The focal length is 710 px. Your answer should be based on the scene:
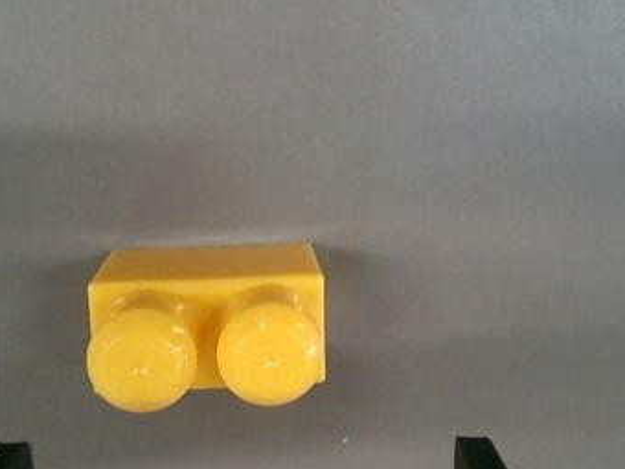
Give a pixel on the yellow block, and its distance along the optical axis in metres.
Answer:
[206, 324], 0.191 metres

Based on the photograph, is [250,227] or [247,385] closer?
[247,385]

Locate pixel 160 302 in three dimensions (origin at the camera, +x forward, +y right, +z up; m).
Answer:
(0.185, -0.039, -0.017)

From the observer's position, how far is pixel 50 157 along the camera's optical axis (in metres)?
0.21

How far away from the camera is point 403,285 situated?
9.18 inches

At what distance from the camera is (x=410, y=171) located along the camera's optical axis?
225 millimetres

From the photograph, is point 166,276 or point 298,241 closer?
point 166,276

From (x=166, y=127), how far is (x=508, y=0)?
0.11m

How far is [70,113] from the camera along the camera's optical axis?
0.686 ft

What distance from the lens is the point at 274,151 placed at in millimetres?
219

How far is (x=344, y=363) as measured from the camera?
0.24m

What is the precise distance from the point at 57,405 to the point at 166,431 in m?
0.04

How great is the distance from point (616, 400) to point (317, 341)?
12.7 cm

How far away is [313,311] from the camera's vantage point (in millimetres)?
191

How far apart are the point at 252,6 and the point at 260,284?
0.271 feet

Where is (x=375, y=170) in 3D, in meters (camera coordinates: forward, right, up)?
(0.224, 0.020, 0.020)

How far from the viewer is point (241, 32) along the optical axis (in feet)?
0.69

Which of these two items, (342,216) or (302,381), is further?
(342,216)
